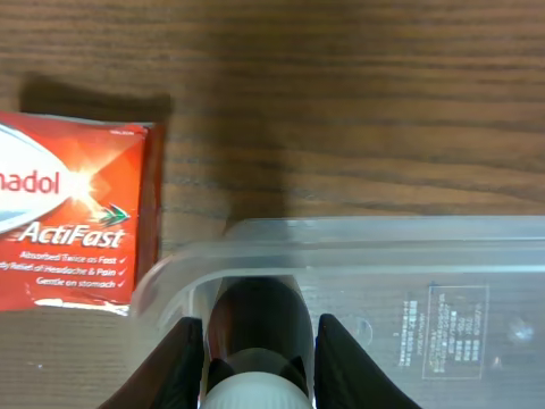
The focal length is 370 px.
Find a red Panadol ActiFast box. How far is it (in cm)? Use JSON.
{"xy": [64, 210], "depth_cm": 14.3}
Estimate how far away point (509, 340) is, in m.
0.185
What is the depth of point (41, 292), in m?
0.146
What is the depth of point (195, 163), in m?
0.176
